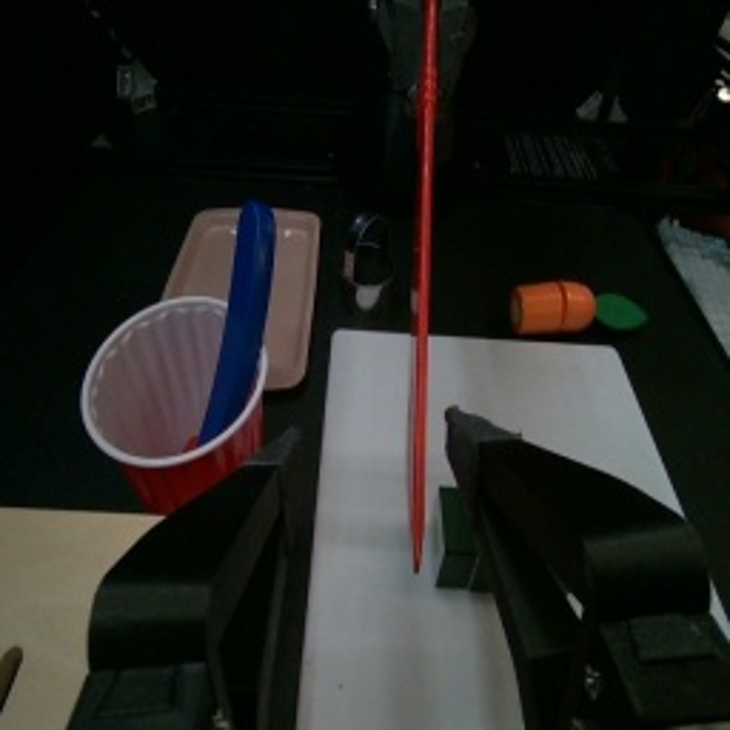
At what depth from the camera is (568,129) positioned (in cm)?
68.3
